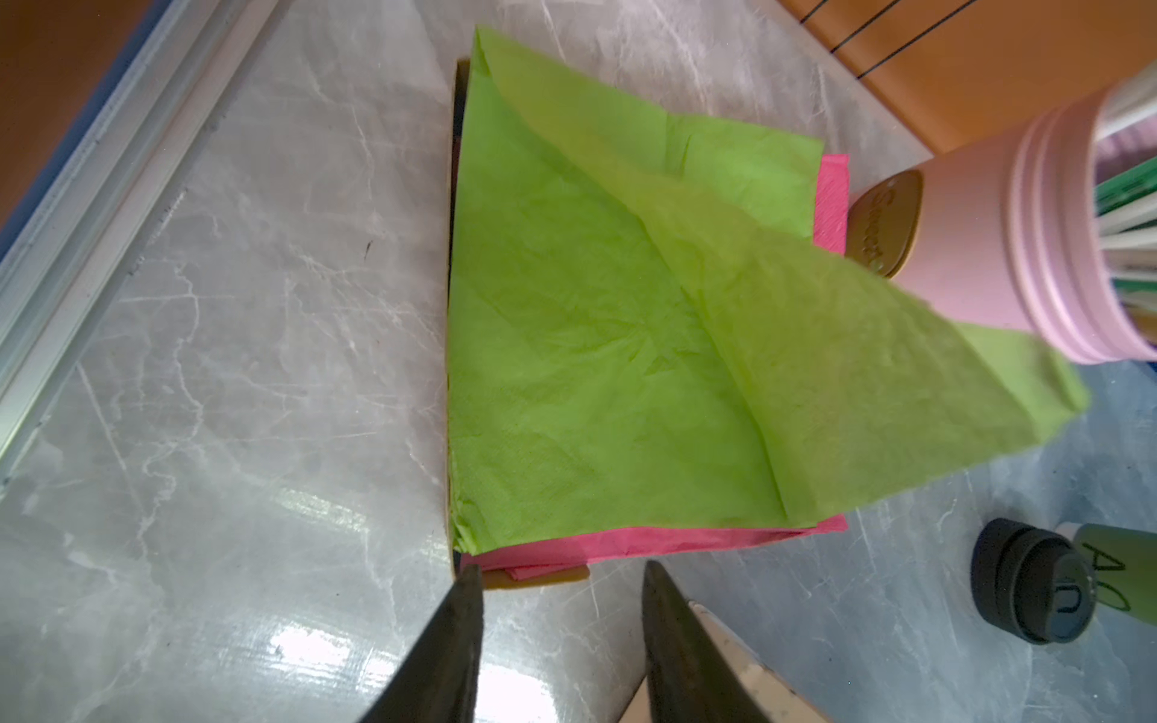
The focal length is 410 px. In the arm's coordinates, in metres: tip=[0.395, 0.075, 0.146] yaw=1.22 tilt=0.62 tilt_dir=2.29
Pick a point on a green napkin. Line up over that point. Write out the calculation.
Green napkin: at (693, 375)
Where the gripper would land: (497, 496)
Error right in the image ≈ 0.103 m
Error up in the image ≈ 0.048 m
Image right, in the arm's axes = (cos(yaw), sin(yaw)) = (cos(1.22), sin(1.22)) = (0.344, 0.939)
Image up, in the arm's axes = (-sin(yaw), cos(yaw)) = (-0.939, 0.344)
Move = error right × image right + error up × image up = 0.103 × (0.344, 0.939) + 0.048 × (-0.939, 0.344) = (-0.010, 0.113) m
Goal = tip + move = (0.395, 0.075) + (-0.010, 0.113) = (0.385, 0.188) m
Length of the move = √((-0.010)² + 0.113²) = 0.113 m
Lined up before moving (within 0.02 m)? 0.113 ≥ 0.02, so no
